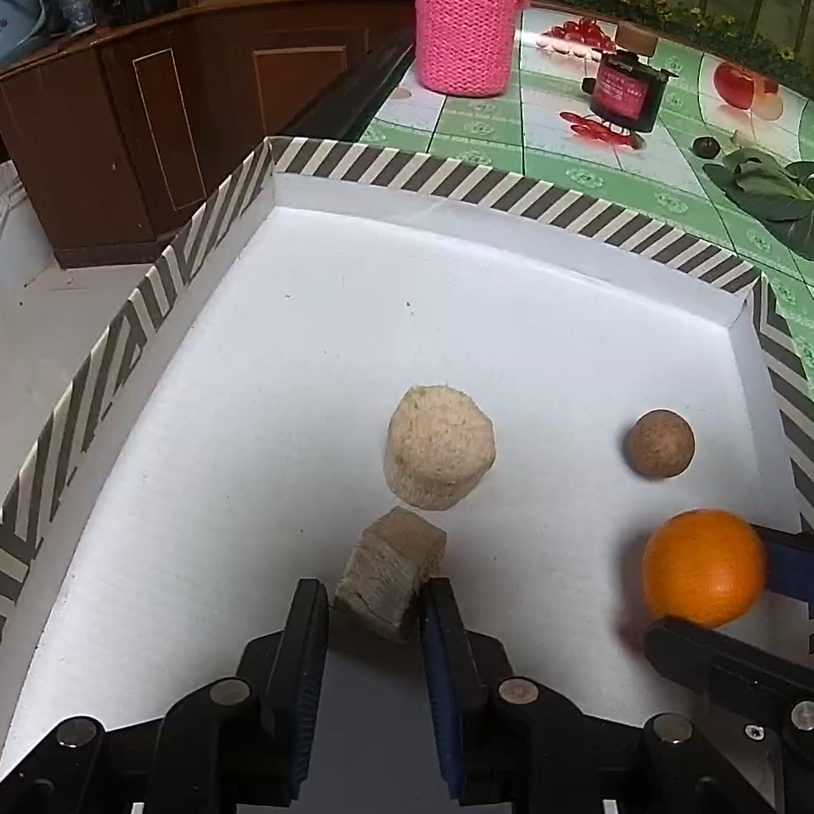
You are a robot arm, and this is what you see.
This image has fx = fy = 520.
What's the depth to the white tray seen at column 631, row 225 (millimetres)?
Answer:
174 mm.
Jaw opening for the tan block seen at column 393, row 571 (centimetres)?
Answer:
1.7 cm.
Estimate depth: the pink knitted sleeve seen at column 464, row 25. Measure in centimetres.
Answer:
26.3 cm.
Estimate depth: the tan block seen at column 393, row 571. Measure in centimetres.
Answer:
10.8 cm.
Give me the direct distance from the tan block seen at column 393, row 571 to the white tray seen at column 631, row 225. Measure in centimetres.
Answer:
16.9 cm.
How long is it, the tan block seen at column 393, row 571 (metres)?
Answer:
0.027 m.
